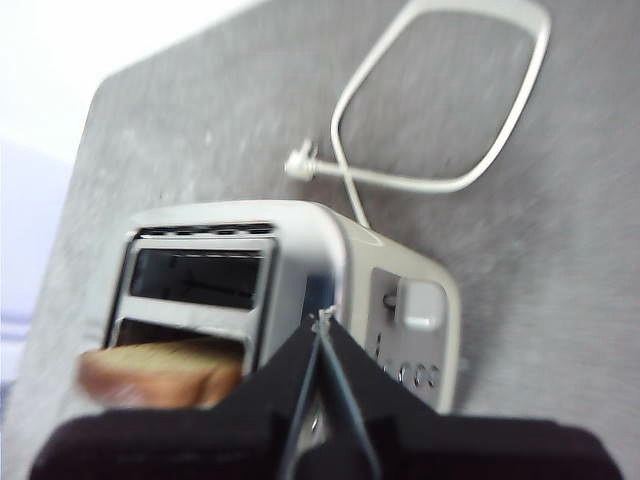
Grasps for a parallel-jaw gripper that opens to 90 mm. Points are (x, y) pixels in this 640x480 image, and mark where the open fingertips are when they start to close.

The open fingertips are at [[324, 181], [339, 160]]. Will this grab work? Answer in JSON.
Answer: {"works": true}

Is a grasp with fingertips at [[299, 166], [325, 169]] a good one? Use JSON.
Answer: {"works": false, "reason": "too_narrow"}

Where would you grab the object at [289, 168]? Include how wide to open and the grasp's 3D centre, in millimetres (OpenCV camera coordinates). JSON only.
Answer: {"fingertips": [[302, 184], [321, 152]], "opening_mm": 42, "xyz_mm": [-18, -80, 512]}

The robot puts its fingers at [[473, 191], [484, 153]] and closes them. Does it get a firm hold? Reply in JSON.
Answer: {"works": false, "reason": "slips"}

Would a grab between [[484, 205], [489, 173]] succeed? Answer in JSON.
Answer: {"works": false, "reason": "misses"}

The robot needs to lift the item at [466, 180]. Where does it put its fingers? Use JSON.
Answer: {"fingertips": [[425, 204], [428, 172]]}

